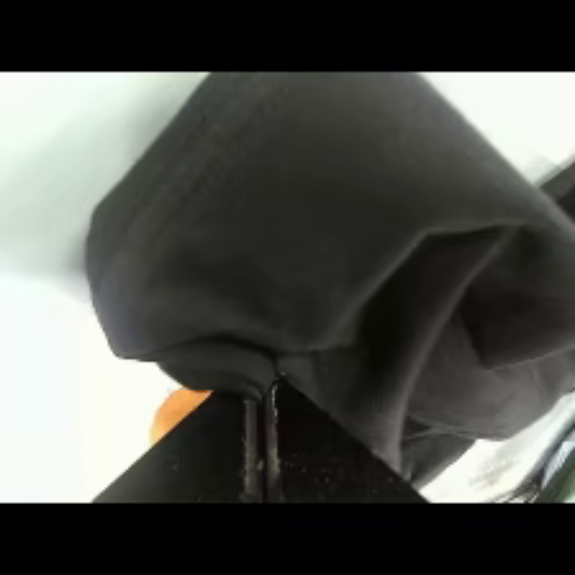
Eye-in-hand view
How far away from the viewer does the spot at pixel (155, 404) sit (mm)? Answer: About 201 mm
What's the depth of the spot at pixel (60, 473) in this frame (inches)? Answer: About 7.5 in
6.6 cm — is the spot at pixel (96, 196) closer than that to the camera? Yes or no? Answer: No
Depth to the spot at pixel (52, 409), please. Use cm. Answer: About 17.3 cm
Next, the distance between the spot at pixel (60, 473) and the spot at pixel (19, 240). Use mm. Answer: About 86 mm
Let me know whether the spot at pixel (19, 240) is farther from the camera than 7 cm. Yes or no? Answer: Yes
